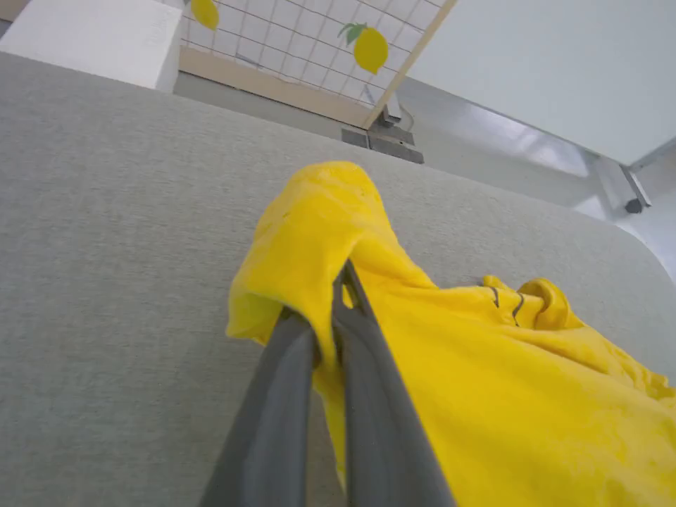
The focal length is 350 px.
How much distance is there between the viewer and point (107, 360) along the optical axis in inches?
6.39

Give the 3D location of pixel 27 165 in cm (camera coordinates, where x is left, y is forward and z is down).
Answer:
(18.3, 18.3, -5.2)

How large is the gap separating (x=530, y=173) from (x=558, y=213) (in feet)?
2.832

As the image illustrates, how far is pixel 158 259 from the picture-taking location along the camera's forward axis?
0.634 feet

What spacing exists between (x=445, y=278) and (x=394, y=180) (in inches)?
4.08

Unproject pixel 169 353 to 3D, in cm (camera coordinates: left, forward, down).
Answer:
(8.9, 17.6, 5.3)

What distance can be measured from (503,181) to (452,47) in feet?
1.402

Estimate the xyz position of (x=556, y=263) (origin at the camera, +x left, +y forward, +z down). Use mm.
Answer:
(-233, 381, 10)

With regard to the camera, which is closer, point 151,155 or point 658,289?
point 151,155

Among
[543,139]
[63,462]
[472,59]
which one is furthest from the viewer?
[543,139]

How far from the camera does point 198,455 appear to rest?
0.538ft

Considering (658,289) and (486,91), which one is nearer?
(658,289)

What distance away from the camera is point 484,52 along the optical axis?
923 mm

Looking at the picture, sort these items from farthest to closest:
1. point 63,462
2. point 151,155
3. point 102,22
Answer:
point 102,22
point 151,155
point 63,462

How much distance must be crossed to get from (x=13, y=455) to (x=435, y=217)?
1.050 ft

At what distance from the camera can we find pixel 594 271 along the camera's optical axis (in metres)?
0.413

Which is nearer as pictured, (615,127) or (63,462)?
(63,462)

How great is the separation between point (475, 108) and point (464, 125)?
126 millimetres

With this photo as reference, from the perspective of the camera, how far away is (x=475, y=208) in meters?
0.366

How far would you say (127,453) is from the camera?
0.152 meters

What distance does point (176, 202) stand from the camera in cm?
21.4

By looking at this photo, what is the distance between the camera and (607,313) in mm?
384

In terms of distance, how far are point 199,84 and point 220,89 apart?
0.047 meters
